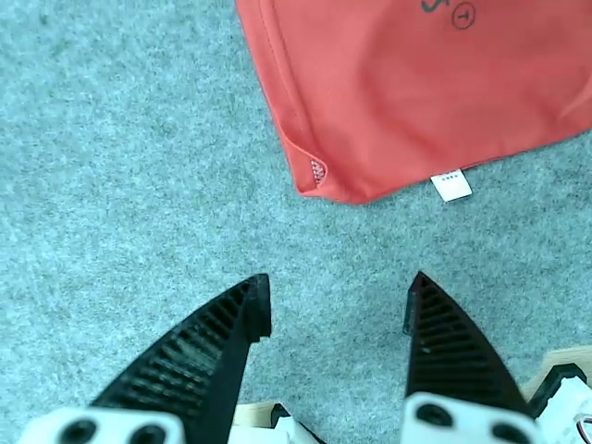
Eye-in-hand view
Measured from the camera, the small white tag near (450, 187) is 22 cm away.
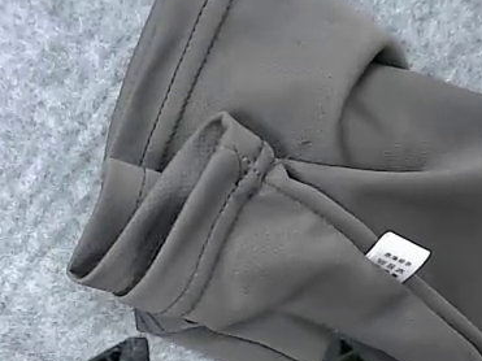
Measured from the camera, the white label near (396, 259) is 18 cm away.
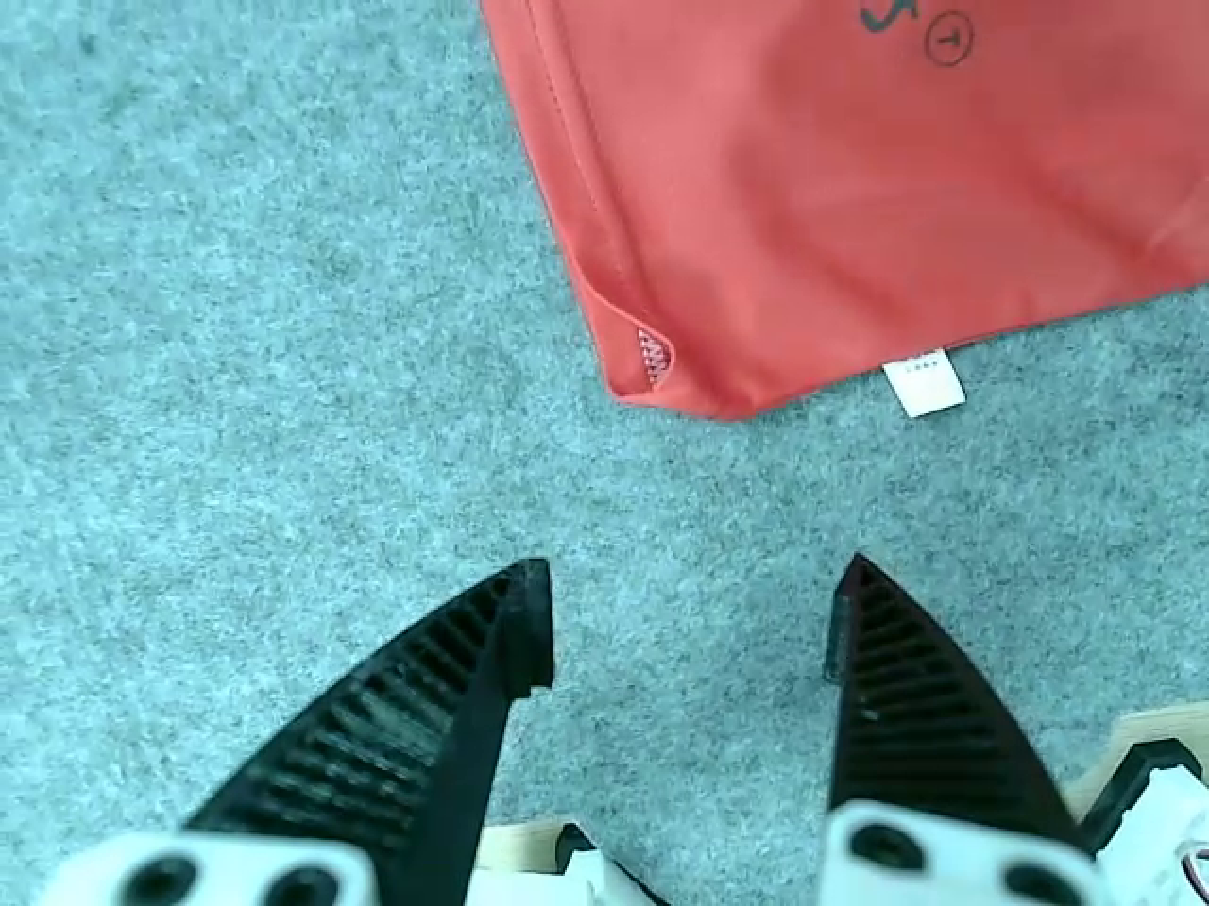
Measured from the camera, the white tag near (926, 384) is 22 cm away.
